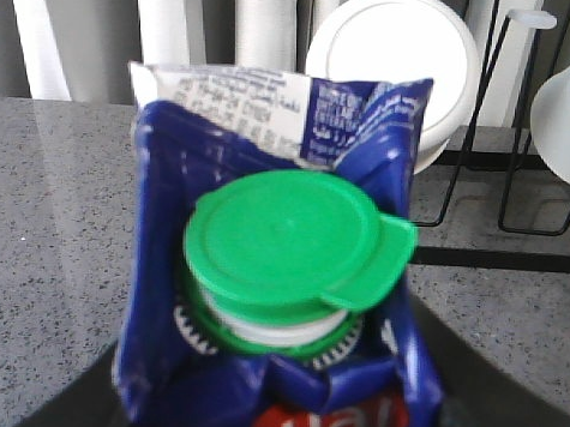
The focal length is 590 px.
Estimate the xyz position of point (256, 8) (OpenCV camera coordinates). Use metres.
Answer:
(-0.024, -0.167, 0.473)

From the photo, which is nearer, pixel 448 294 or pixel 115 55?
pixel 448 294

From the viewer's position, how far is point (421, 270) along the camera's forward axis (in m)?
0.372

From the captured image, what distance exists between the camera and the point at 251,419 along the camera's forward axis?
0.081 metres

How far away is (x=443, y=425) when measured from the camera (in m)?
0.078

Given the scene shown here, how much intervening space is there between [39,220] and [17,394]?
0.462ft

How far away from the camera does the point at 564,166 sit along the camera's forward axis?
34.5cm

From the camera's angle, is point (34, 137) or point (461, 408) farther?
point (34, 137)

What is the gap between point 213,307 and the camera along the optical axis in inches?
3.29

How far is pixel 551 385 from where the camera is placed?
0.306 metres

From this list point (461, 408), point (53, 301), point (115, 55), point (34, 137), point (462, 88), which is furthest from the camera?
point (115, 55)

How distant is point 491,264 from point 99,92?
376 mm

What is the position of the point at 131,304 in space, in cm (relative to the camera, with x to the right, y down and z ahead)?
(-2.1, 1.2, 8.1)

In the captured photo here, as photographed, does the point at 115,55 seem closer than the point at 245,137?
No

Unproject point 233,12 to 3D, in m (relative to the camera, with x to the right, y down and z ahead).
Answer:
(-0.045, -0.175, 0.505)

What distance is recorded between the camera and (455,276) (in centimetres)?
37.0

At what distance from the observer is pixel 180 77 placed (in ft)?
0.315

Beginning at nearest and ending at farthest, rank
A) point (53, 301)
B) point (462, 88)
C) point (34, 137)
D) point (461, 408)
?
1. point (461, 408)
2. point (462, 88)
3. point (53, 301)
4. point (34, 137)

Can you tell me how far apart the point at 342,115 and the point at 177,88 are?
2.8 centimetres

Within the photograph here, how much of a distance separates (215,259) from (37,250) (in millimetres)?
329

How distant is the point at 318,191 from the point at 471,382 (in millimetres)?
34

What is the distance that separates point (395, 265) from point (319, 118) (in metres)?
0.031

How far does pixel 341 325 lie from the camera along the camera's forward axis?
8.6cm
